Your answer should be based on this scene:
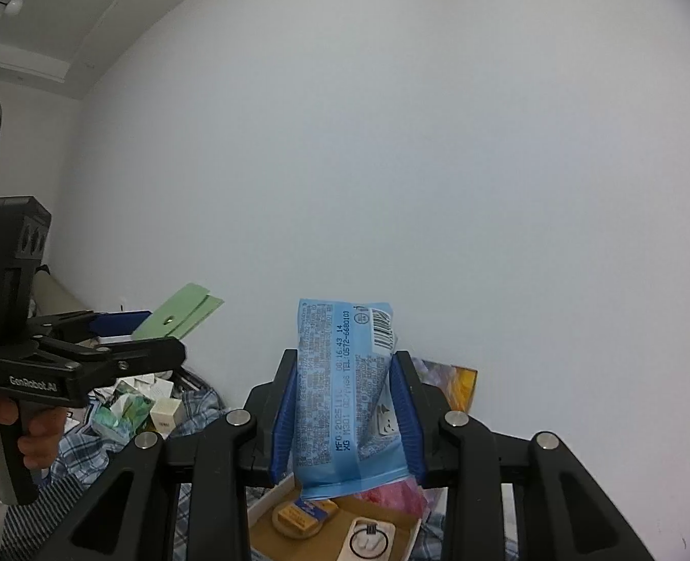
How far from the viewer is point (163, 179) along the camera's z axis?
805 millimetres

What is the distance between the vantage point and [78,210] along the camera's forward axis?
1144 mm

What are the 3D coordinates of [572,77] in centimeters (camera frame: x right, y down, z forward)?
(40.9, -36.2, 35.9)

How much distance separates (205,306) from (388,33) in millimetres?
643

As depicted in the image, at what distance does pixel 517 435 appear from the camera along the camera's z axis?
1.361 feet

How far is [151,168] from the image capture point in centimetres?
83.7

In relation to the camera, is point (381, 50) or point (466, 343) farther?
point (381, 50)

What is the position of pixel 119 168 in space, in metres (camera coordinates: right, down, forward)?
(-0.886, -0.439, 0.942)

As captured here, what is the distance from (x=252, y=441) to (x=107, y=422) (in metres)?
0.594

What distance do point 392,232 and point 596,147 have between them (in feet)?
1.303

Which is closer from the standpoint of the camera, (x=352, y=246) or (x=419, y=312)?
(x=419, y=312)

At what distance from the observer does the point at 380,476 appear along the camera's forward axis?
0.286 feet

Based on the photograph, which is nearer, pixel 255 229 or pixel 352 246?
pixel 352 246

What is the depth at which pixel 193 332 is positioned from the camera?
0.727 meters

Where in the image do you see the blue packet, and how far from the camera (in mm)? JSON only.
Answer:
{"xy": [347, 397], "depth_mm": 96}

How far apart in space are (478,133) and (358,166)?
8.79 inches

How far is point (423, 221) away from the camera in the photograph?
19.51 inches

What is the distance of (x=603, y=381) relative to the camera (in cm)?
35.5
